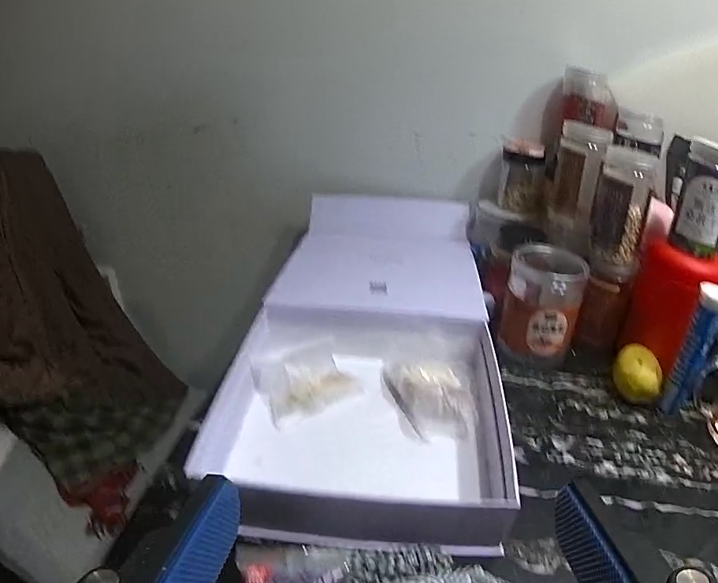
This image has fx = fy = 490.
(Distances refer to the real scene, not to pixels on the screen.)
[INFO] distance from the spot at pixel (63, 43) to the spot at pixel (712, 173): 0.99 m
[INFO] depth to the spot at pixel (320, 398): 0.43 m
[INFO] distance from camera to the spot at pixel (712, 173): 0.37 m
